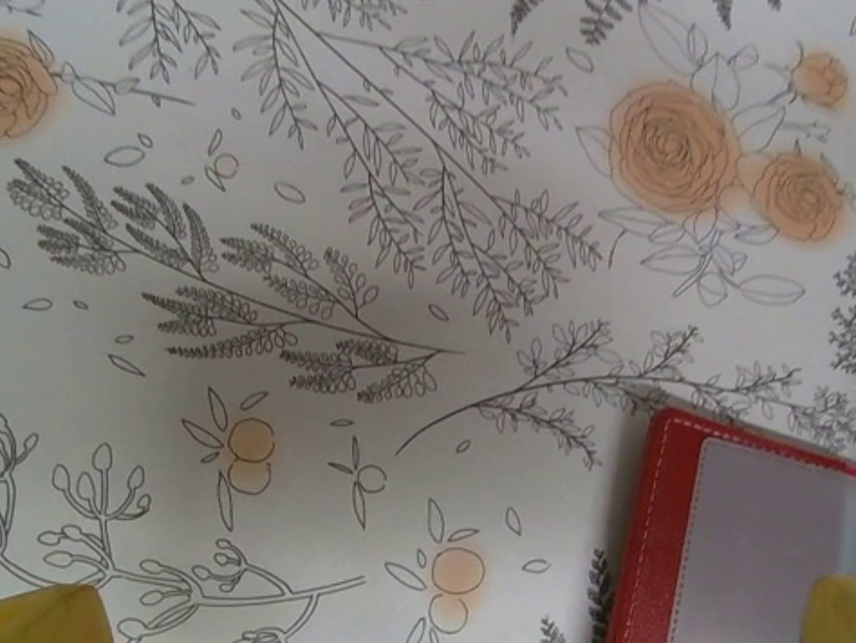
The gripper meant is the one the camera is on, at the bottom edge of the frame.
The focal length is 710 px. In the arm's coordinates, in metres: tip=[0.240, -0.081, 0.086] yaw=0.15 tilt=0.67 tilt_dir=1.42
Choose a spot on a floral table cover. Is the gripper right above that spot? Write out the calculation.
Floral table cover: pixel (302, 250)
Where the gripper would land: (383, 557)
Offset right in the image ~ -0.020 m
Offset up in the image ~ 0.074 m
Image right, in the arm's axes = (cos(yaw), sin(yaw)) = (cos(0.15), sin(0.15)) = (0.989, 0.149)
Image up, in the arm's axes = (-sin(yaw), cos(yaw)) = (-0.149, 0.989)
Move = offset right * image right + offset up * image up = -0.020 * (0.989, 0.149) + 0.074 * (-0.149, 0.989) = (-0.031, 0.070) m
New position = tip + move = (0.240, -0.081) + (-0.031, 0.070) = (0.209, -0.011) m
Length of the move = sqrt((-0.031)**2 + 0.070**2) = 0.077 m
Lined up (within 0.02 m)? 0.077 >= 0.02, so no
